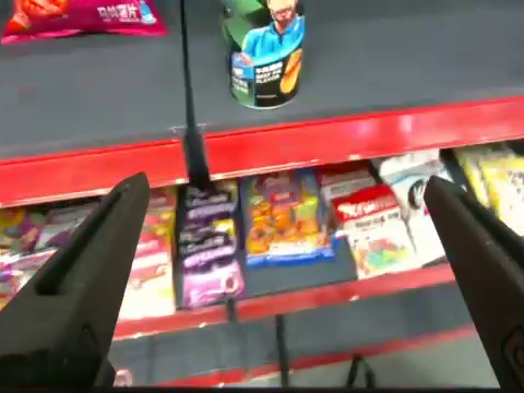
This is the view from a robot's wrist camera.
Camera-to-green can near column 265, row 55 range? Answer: 0.262 meters.
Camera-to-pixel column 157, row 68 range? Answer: 0.343 meters.
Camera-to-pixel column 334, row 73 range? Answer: 0.334 meters.
